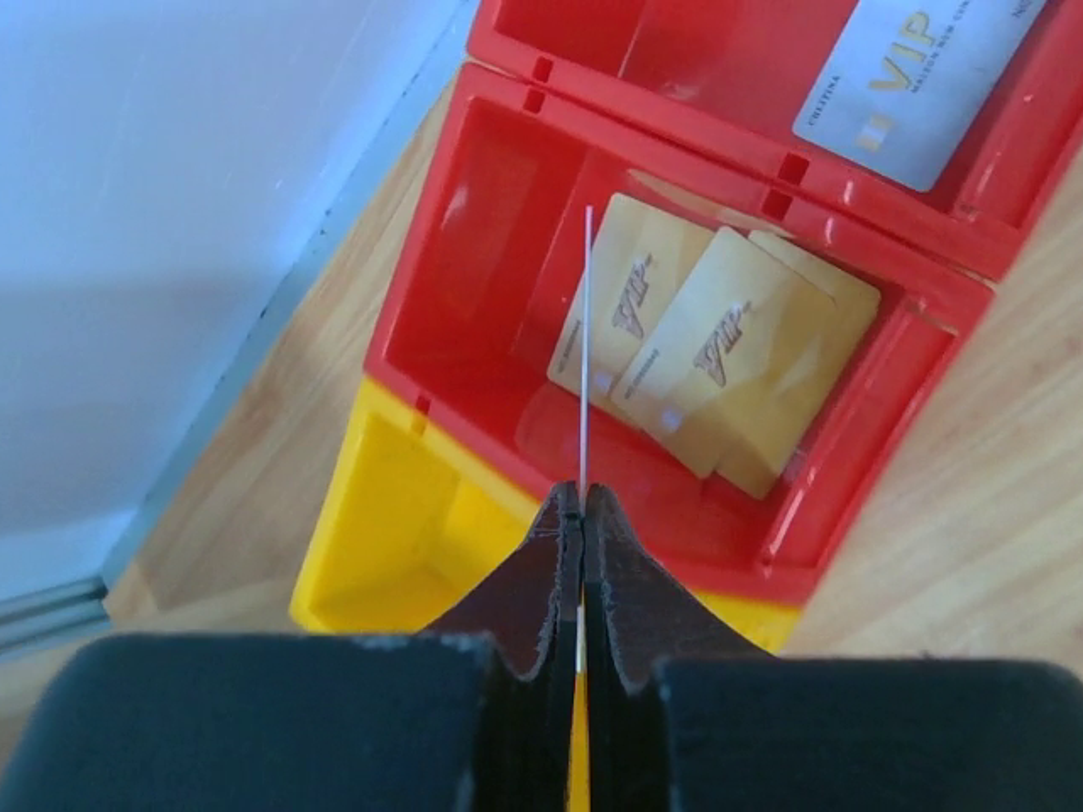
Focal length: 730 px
[request] Say someone nudges the thin tan card at (x=733, y=347) straight away from the middle of the picture. Would it slide right or left?
[reply] Right
[request] If this image were split down the middle into two tiles, which tile would hold the thin tan card at (x=733, y=347), left or right?
[reply] Right
